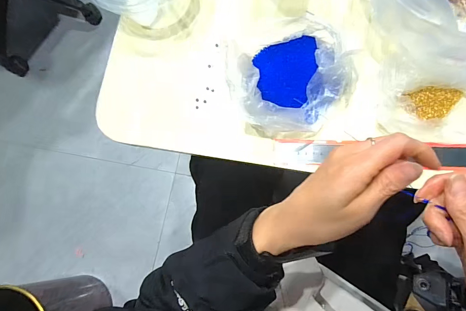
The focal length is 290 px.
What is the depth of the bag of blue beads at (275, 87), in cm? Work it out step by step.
Edges: (226, 75), (356, 75)
Real span ~ 16.2 cm
Span in pixels = 356 - 226 = 130 px
Distance from the camera = focal length * real span / span in pixels = 290 * 16.2 / 130 = 36.1 cm
